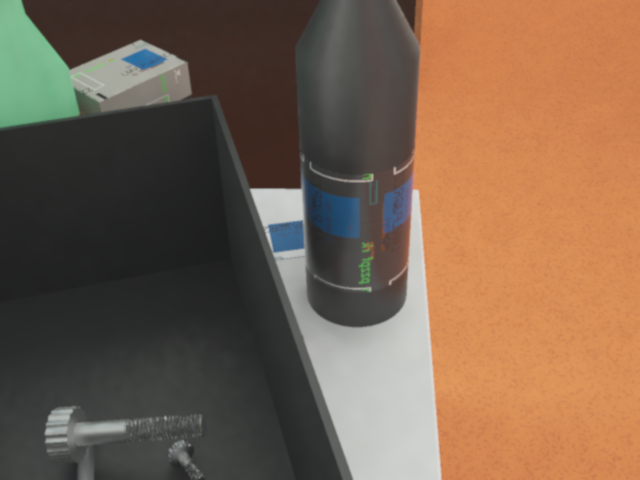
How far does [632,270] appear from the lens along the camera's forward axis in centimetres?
182.6

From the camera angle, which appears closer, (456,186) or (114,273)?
(114,273)

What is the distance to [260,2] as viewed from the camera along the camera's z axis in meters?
1.09

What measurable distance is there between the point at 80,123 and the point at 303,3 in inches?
20.74

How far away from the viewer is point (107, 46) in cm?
114.5

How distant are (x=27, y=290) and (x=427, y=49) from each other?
2.15m

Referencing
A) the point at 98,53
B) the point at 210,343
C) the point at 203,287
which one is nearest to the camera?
the point at 210,343

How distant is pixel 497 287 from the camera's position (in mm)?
1794

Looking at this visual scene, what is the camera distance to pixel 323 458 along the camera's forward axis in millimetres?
429

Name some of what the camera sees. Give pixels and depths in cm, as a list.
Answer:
- bolt [81, 434]: 56.7 cm

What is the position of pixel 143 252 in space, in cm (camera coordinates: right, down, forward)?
(-15.6, 1.1, 73.4)

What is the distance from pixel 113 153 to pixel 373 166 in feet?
0.71

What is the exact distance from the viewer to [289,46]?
1.13 metres

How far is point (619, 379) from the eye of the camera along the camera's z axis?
5.201ft

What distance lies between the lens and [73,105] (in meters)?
0.67

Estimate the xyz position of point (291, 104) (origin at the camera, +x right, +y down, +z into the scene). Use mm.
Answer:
(-41, -194, 1189)

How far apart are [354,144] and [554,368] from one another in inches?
45.65

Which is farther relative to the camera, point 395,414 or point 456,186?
point 456,186
